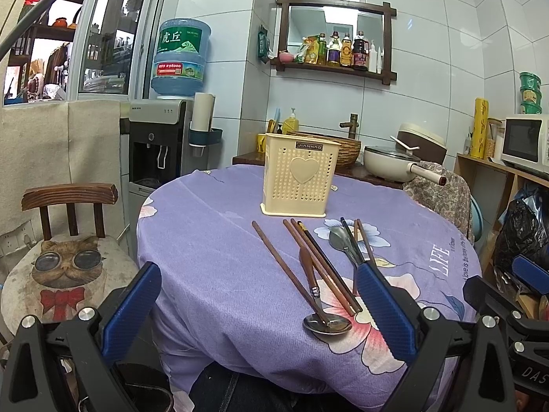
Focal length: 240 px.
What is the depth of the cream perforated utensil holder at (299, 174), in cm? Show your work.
Physical span ≈ 13.4 cm
Opposite edges: (264, 173), (331, 179)
Apparent span = √((331 − 264)² + (179 − 173)²) = 67 px
Distance = focal length × physical span ÷ apparent span = 240 × 13.4 ÷ 67 = 48.0 cm
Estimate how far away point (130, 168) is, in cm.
107.8
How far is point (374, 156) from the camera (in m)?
0.953
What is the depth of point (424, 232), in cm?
41.5
